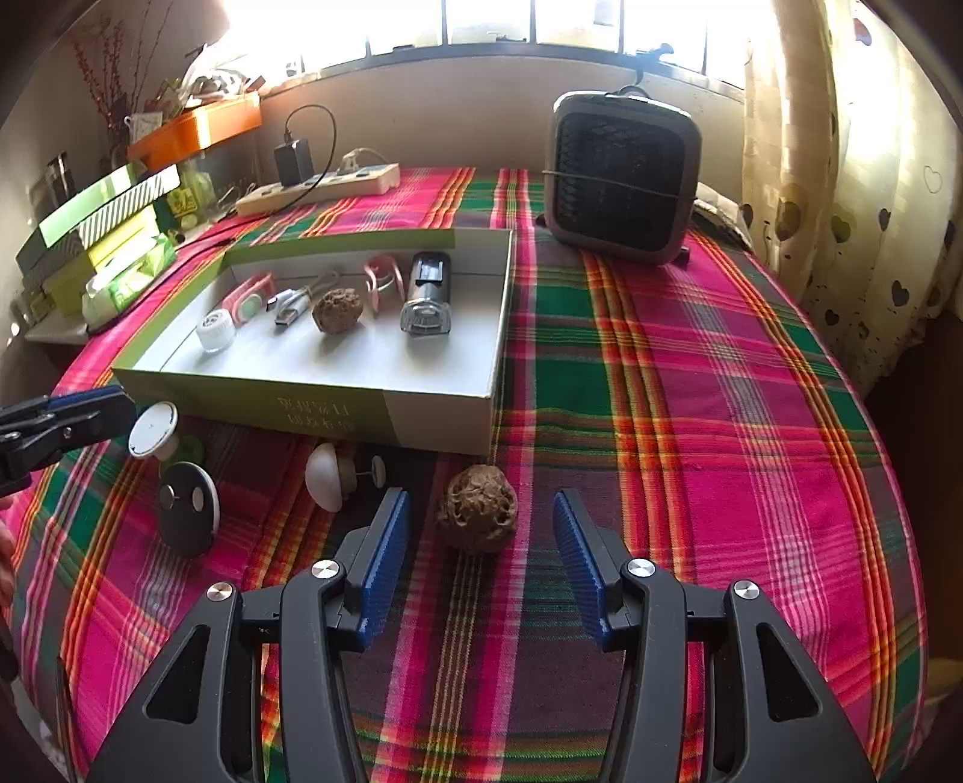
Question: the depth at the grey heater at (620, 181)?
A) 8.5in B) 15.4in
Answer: A) 8.5in

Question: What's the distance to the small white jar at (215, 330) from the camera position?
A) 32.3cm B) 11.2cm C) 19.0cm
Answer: C) 19.0cm

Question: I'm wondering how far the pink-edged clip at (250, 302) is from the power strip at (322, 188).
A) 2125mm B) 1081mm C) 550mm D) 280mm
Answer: D) 280mm

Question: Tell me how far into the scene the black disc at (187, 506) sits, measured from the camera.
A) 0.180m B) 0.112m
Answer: B) 0.112m

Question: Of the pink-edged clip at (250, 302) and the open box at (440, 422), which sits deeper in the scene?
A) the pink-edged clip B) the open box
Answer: A) the pink-edged clip

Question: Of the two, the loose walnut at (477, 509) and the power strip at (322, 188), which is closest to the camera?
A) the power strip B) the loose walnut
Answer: B) the loose walnut

